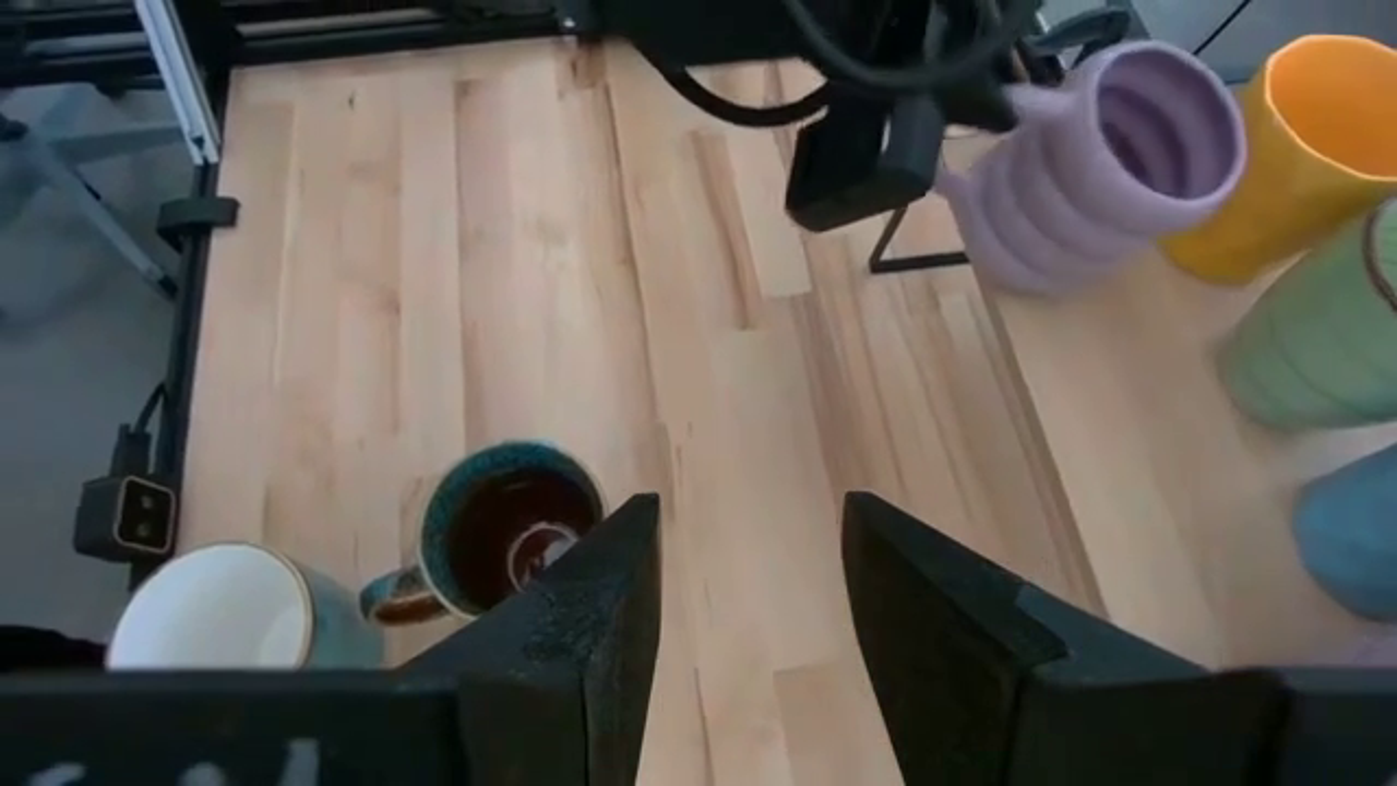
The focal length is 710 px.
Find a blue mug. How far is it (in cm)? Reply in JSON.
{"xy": [516, 498], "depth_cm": 43.3}
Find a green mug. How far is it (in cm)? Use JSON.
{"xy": [1306, 361], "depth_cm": 31.5}
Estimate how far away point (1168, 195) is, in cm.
31.6
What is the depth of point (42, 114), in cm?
141.0
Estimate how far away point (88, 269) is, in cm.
145.8
